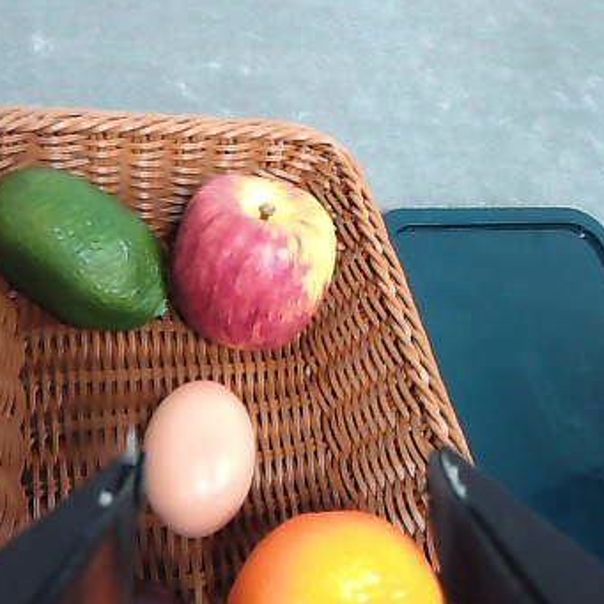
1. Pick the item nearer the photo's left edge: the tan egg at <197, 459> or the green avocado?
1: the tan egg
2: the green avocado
2
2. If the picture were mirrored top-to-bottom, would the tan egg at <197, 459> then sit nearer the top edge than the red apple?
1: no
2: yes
2
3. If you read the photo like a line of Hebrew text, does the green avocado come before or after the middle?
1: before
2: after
2
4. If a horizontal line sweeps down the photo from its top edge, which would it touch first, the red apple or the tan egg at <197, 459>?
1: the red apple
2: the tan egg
1
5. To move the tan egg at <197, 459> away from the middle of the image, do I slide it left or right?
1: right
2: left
2
